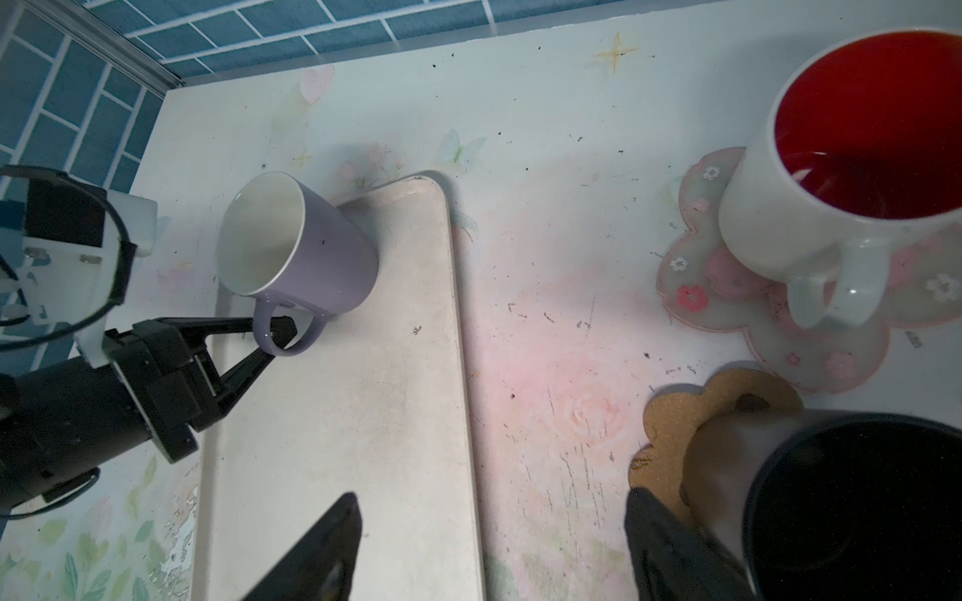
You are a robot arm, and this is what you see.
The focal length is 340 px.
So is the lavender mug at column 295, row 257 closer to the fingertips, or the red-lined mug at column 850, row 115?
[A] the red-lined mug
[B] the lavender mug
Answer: [B]
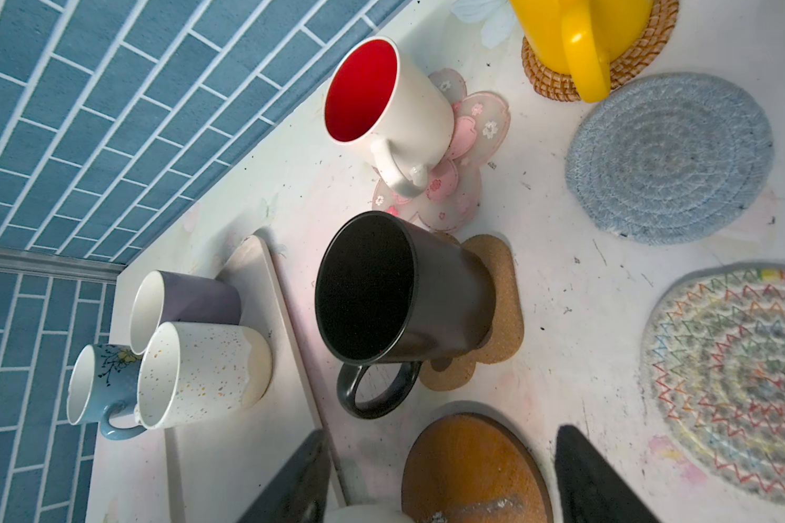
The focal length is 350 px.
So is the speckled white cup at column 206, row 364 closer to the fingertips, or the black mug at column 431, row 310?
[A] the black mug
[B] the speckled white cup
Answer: [A]
